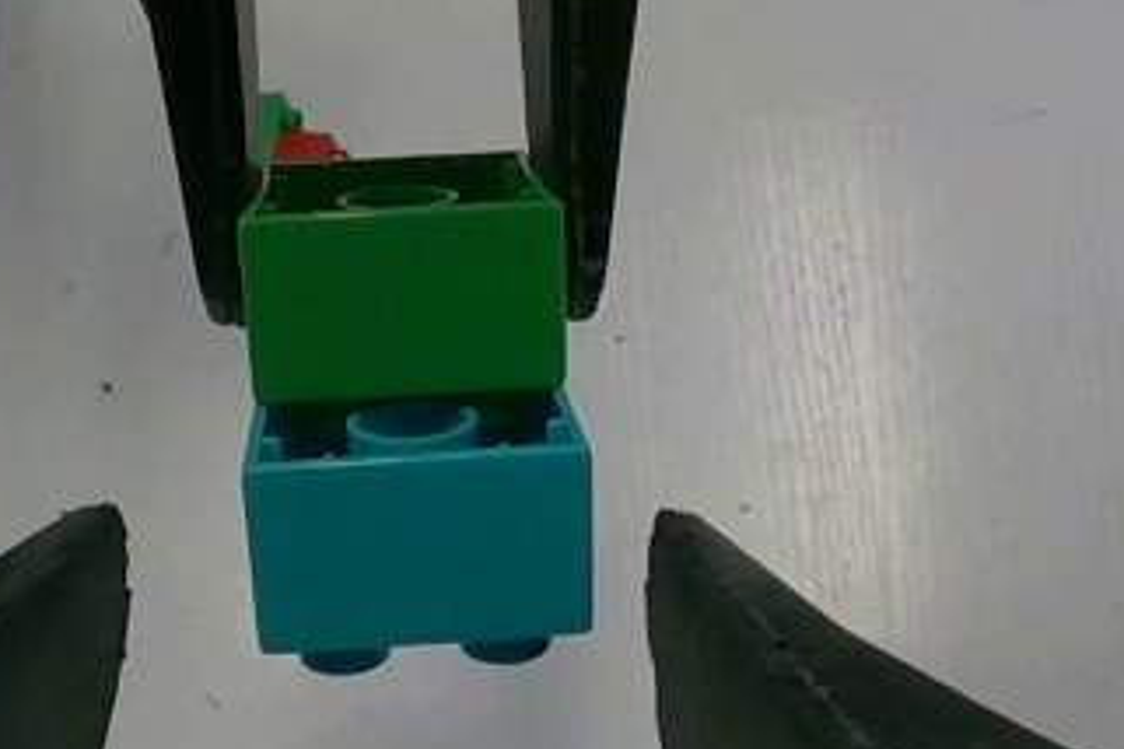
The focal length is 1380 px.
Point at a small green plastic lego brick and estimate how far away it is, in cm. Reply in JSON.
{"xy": [407, 274], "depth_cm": 13.3}
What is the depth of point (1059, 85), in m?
0.450
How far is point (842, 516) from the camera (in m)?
0.420
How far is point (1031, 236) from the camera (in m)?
0.436
